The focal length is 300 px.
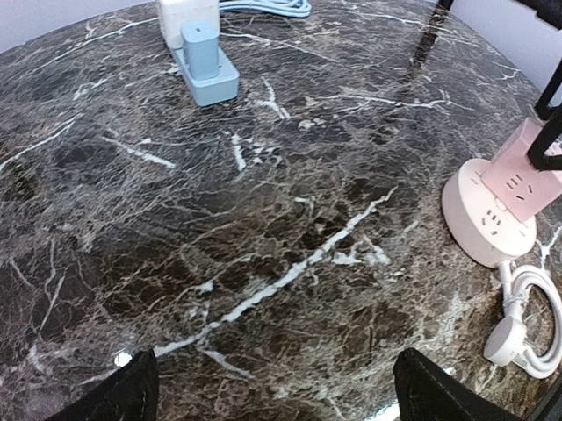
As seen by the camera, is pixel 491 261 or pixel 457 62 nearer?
pixel 491 261

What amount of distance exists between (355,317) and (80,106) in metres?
0.32

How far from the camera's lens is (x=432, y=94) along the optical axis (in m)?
0.33

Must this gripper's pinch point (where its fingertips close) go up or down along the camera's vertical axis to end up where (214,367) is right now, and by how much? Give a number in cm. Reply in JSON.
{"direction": "down", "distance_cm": 3.9}

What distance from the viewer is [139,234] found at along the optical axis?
199 mm

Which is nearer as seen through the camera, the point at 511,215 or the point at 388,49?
the point at 511,215

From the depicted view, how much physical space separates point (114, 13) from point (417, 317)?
56.9 cm

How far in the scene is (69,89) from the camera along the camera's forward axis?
10.65 inches

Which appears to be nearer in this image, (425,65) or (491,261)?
(491,261)

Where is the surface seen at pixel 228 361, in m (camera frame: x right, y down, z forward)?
(-0.027, 0.091, 0.165)

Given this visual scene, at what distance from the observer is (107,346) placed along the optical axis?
0.16 m

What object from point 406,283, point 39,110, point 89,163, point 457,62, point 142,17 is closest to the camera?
point 406,283

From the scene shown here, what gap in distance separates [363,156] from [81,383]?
11.08 inches

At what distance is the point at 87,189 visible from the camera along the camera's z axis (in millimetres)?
212

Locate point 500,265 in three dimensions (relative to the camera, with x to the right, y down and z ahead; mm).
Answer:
(190, 45, 201)

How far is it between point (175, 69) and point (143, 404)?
316 mm

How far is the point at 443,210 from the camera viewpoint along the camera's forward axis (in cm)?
23.4

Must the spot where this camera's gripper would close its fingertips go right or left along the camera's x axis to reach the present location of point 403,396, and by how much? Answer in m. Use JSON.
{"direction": "right", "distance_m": 0.043}

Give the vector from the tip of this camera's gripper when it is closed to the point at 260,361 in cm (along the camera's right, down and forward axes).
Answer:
(-1.1, 3.7, 7.5)

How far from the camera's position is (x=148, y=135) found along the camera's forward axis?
24.5 cm

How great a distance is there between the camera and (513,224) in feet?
0.67

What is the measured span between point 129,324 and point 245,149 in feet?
0.53

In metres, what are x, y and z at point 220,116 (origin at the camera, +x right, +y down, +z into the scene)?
(-0.048, -0.087, 0.263)

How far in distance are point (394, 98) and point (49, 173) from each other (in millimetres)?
363

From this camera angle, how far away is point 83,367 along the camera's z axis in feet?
0.49

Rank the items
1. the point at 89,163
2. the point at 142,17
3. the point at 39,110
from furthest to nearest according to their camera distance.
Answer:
the point at 142,17
the point at 39,110
the point at 89,163

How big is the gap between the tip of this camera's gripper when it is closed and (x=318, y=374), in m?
0.09
